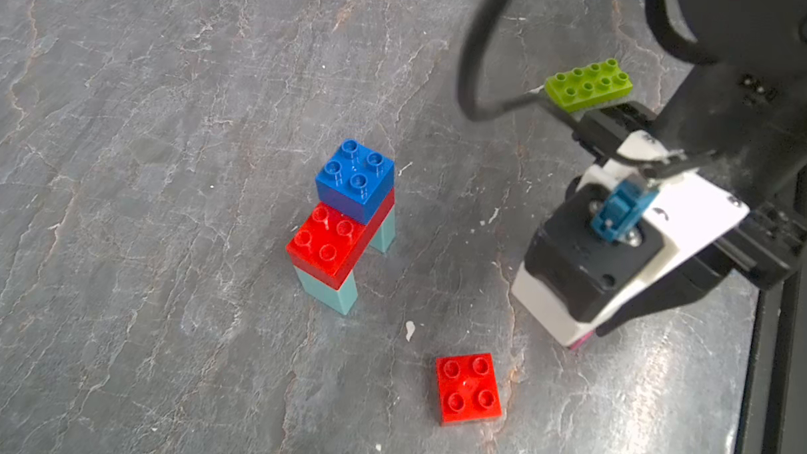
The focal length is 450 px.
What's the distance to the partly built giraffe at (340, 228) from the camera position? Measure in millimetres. 242 mm.
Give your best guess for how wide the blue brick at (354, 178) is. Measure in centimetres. 3.5 cm.
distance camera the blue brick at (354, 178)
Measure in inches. 9.2 in.
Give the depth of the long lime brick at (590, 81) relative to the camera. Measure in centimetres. 36.6 cm.
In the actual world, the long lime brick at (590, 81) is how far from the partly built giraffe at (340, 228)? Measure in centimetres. 25.1 cm.
